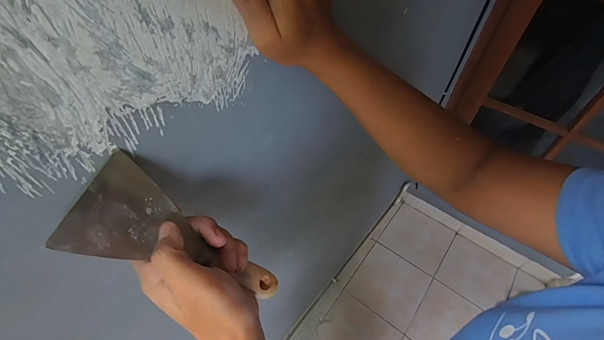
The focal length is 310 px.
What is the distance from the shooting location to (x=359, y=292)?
4.449 feet

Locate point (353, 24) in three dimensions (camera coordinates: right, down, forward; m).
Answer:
(0.167, -0.477, 1.018)

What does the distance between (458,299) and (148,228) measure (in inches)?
57.07

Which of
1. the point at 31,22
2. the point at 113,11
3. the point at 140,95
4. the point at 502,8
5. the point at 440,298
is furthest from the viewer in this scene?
the point at 440,298

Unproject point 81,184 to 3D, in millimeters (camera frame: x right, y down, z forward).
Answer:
(-150, 10, 213)

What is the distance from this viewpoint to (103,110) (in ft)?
0.654

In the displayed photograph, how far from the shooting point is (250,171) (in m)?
0.380

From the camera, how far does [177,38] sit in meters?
0.212

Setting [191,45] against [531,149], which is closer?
[191,45]

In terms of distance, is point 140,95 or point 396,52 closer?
point 140,95

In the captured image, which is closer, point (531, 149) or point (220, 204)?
point (220, 204)

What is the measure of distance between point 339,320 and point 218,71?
4.162ft

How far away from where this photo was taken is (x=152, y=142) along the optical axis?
241 millimetres

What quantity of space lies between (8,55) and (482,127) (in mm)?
1882

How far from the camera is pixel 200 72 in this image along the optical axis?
24.1cm

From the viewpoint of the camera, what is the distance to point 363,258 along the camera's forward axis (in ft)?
4.705

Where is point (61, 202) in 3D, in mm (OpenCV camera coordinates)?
(-162, 22, 209)

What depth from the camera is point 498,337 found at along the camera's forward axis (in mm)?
263

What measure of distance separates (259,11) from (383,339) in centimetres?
133.3

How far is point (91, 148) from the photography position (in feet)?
0.674

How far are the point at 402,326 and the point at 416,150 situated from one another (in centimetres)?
118.9

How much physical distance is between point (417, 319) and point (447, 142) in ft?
3.990

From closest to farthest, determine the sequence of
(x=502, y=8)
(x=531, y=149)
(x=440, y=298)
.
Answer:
(x=502, y=8) → (x=440, y=298) → (x=531, y=149)
